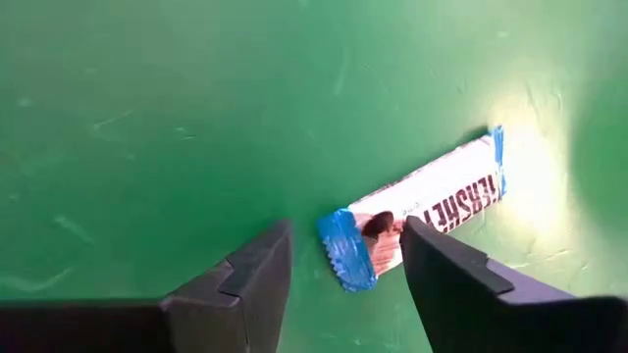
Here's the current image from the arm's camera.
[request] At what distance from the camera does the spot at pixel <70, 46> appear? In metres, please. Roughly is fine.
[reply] 0.08m
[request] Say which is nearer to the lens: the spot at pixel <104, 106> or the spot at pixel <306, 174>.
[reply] the spot at pixel <104, 106>
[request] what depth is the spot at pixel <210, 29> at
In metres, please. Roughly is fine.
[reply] 0.09m
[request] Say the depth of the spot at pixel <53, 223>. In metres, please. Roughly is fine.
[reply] 0.08m
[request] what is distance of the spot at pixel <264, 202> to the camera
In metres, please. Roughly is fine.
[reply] 0.10m
